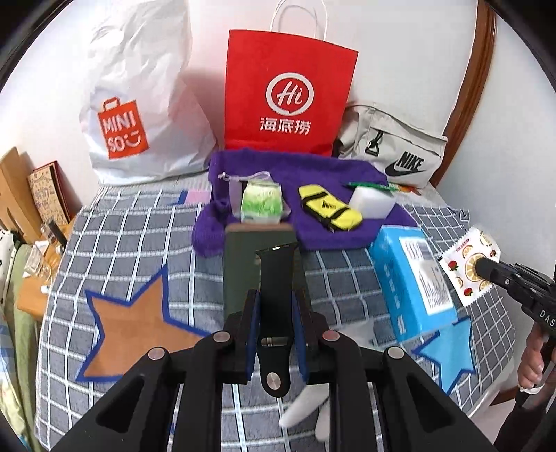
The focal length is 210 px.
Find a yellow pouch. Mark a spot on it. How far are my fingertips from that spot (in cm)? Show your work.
Where the fingertips would meet: pixel (274, 297), depth ≈ 13.1 cm
Yellow pouch: pixel (328, 209), depth ≈ 32.3 cm
Ahead = object depth - fingertip depth = 32.3 - 13.1 = 19.2 cm
Right of the fingertips ≈ 8.4 cm
Down from the fingertips ≈ -8.6 cm
Straight-line distance = sqrt(ahead^2 + right^2 + down^2) = sqrt(19.2^2 + 8.4^2 + (-8.6)^2) = 22.7 cm
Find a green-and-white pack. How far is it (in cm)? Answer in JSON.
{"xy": [261, 203], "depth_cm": 29.1}
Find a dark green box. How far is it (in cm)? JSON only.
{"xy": [240, 264], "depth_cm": 19.8}
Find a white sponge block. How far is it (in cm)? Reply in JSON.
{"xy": [372, 203], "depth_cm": 33.1}
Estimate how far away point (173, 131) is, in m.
0.268
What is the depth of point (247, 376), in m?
0.065
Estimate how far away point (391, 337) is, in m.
0.229
